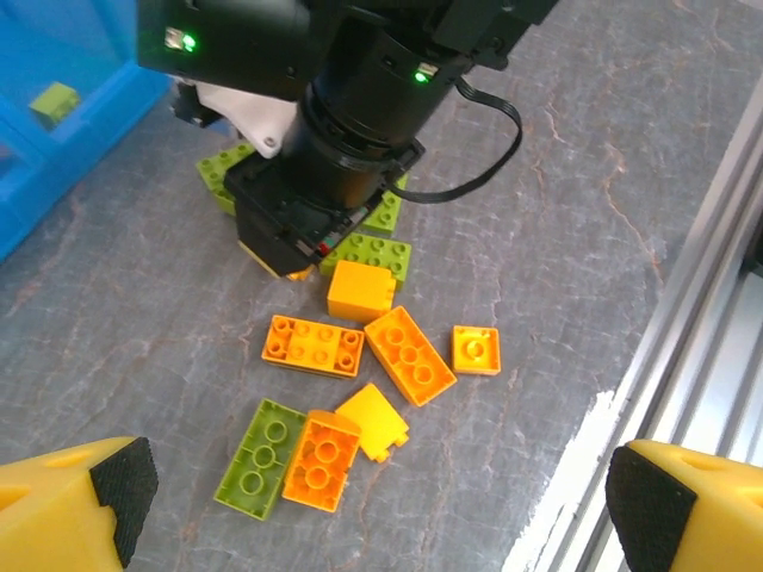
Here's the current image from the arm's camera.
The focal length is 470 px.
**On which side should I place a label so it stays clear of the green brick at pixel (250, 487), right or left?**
right

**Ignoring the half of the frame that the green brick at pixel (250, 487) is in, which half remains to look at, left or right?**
right

